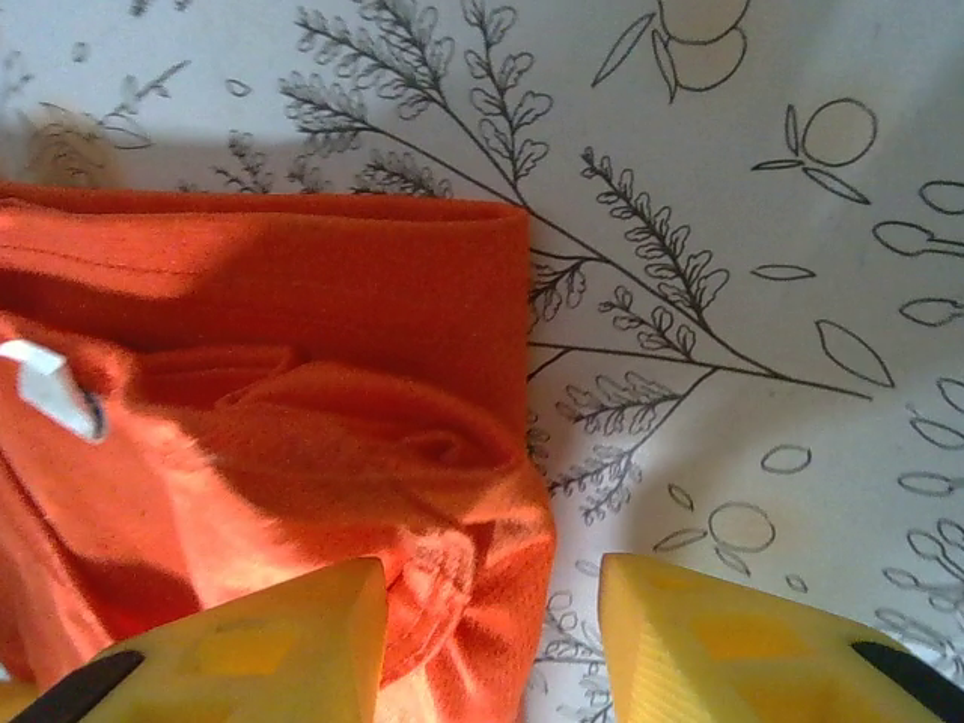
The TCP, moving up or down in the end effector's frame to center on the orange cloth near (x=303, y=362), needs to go 30 mm up.
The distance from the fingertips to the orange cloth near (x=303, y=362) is 48 mm.
